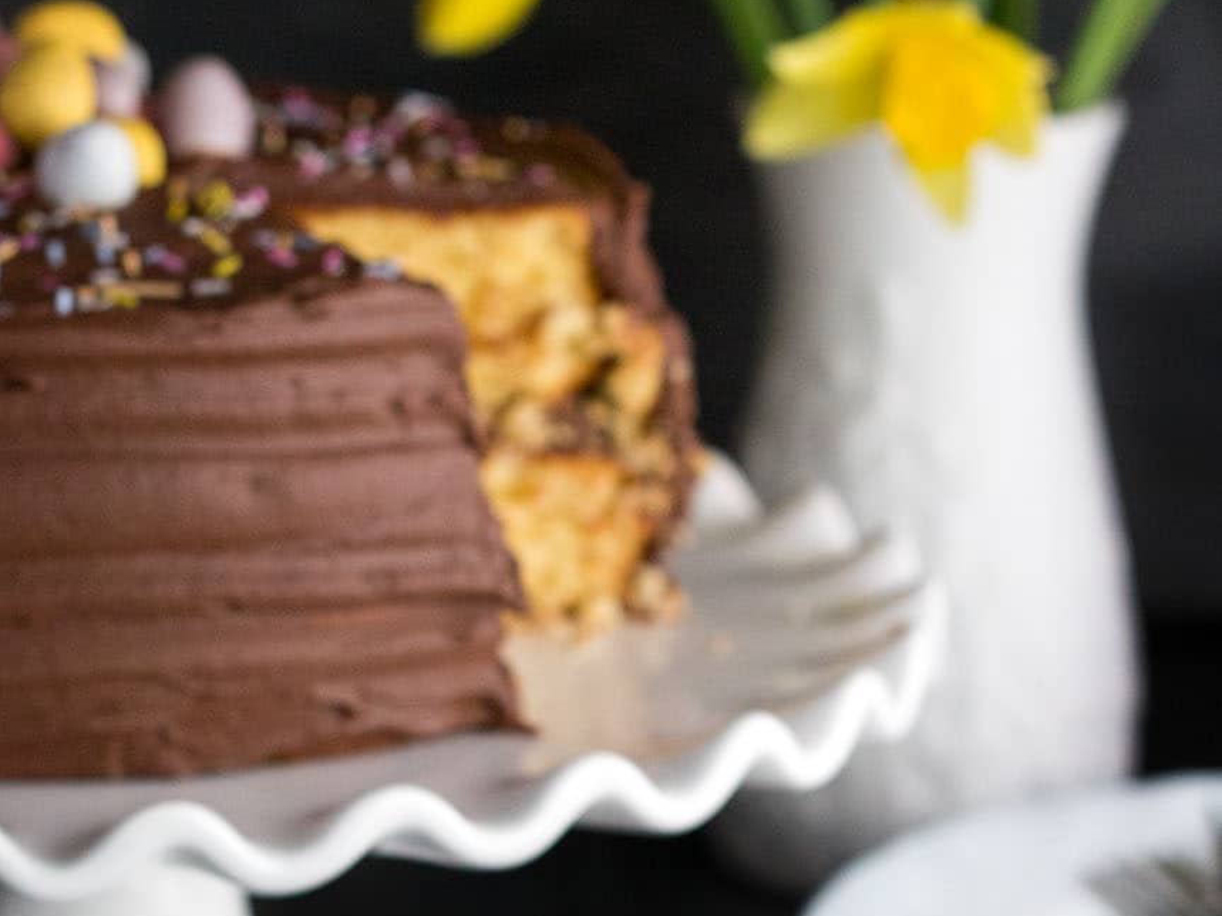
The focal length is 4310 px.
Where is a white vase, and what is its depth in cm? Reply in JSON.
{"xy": [953, 467], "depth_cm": 103.5}
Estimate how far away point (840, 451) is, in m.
1.045
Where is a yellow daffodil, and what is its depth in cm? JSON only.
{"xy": [906, 91], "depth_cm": 92.9}
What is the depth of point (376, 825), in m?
0.765
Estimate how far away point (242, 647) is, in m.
0.801
